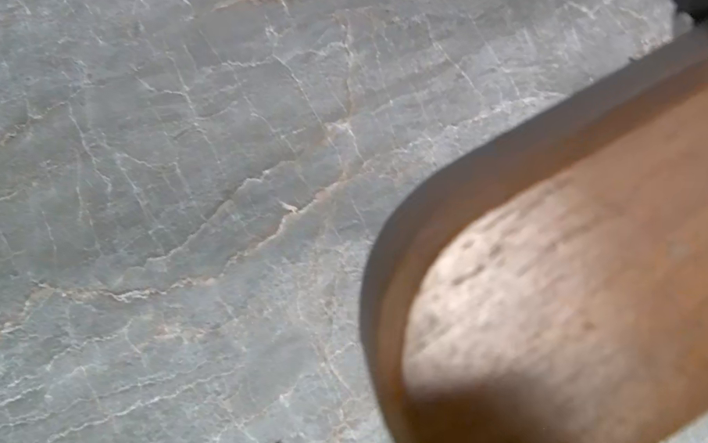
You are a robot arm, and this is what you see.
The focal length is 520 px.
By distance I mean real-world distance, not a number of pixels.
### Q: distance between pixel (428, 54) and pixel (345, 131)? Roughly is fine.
~2 inches

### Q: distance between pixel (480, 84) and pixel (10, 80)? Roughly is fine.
~8 inches

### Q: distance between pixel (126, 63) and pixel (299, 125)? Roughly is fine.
~3 inches

